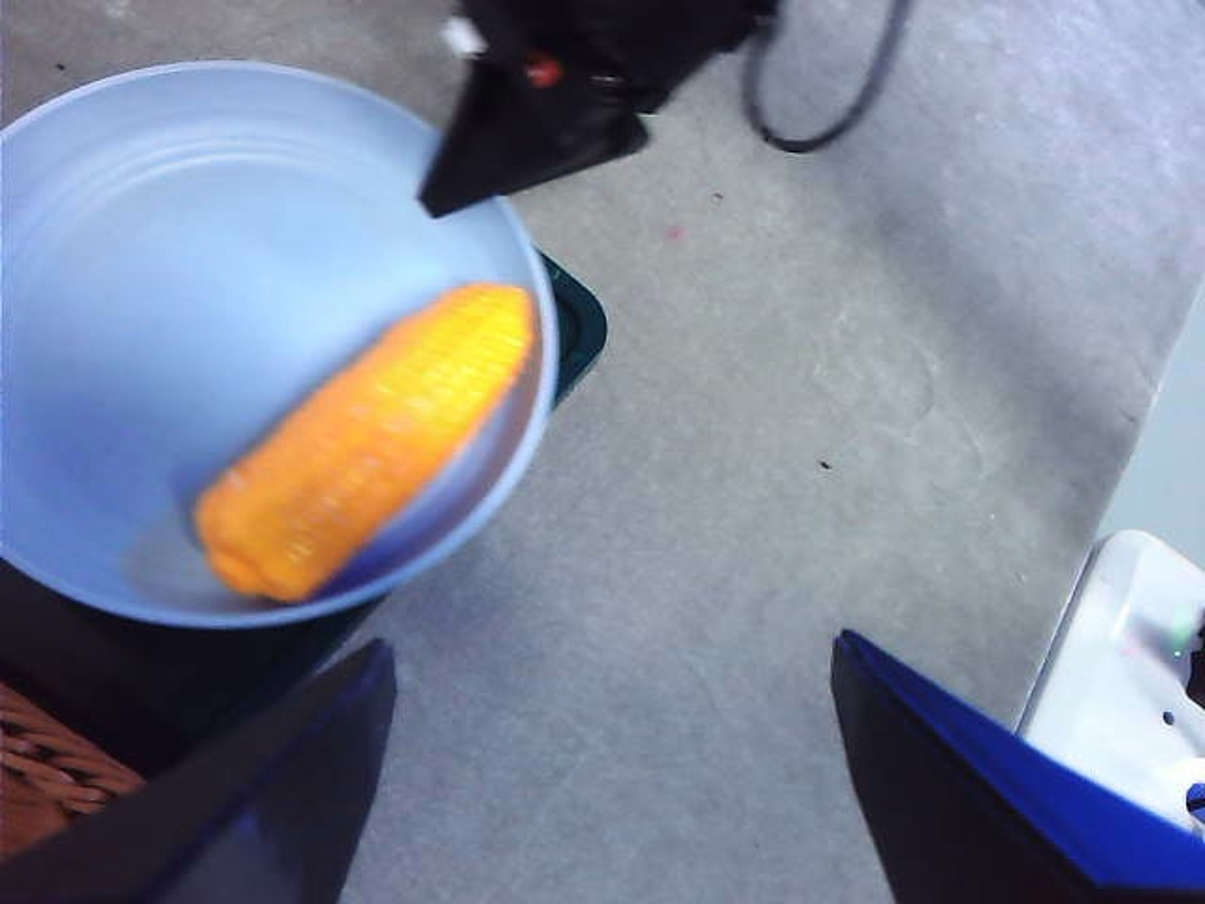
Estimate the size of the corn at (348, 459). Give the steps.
Physical size ≈ 14.7 cm
Edge pixels: (220, 577), (528, 297)
Size in the image = √((528 - 220)² + (577 - 297)²) = 416 px
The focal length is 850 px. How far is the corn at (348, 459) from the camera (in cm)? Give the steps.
Depth = focal length × physical size / size in the image = 850 × 14.7 / 416 = 30.0 cm
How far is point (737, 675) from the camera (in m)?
0.344
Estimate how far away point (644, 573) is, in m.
0.350
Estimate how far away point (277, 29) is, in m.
0.409
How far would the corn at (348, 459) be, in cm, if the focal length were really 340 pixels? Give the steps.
Depth = focal length × physical size / size in the image = 340 × 14.7 / 416 = 12.0 cm
